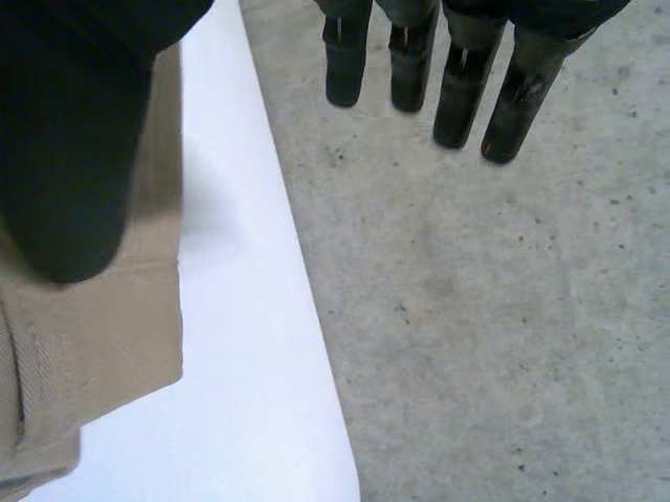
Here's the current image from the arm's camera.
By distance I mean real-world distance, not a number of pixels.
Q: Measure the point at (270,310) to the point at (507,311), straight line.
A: The distance is about 29.8 centimetres.
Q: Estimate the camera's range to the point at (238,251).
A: That's 32.2 centimetres.
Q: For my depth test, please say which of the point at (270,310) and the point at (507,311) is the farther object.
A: Probably the point at (507,311).
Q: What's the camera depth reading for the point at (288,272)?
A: Roughly 44.9 centimetres from the viewpoint.
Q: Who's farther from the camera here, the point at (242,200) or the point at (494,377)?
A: The point at (494,377), by depth.
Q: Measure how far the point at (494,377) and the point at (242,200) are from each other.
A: About 37.6 centimetres.
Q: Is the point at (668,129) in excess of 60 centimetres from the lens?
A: No.
